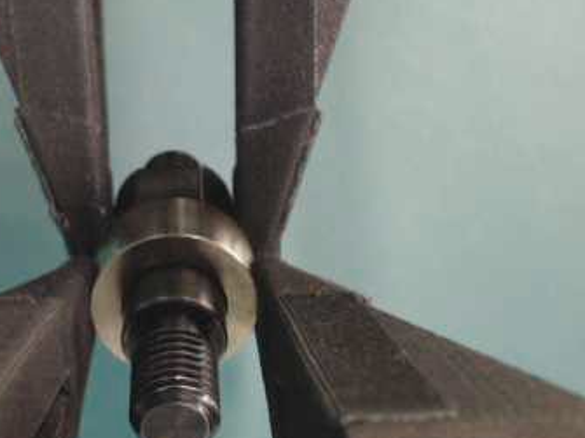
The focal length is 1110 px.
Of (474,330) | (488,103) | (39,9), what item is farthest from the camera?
(488,103)

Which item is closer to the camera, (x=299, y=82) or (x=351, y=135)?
(x=299, y=82)

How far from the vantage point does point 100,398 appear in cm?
21.5

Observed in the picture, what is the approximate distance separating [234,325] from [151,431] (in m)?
0.024

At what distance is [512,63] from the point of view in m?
0.286

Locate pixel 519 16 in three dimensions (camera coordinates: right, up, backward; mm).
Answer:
(59, 53, -295)

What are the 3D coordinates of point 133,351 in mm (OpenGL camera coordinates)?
(-22, -18, -152)

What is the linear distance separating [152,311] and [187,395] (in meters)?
0.015

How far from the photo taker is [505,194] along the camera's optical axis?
0.265 metres

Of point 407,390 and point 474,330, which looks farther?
point 474,330

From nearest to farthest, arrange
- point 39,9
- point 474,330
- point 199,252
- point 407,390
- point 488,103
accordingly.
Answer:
point 407,390
point 39,9
point 199,252
point 474,330
point 488,103

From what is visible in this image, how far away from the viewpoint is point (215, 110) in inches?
10.11

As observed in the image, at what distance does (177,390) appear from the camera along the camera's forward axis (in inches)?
5.54

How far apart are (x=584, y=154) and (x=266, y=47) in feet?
0.544

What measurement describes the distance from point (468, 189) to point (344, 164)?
30mm

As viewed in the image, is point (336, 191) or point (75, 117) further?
point (336, 191)

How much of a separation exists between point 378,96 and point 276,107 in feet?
0.465

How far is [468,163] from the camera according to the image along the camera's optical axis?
0.267m

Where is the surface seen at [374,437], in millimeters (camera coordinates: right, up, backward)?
(6, -16, -82)

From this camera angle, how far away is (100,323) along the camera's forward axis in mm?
157

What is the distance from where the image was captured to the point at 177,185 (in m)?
0.159

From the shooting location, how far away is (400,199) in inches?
10.11
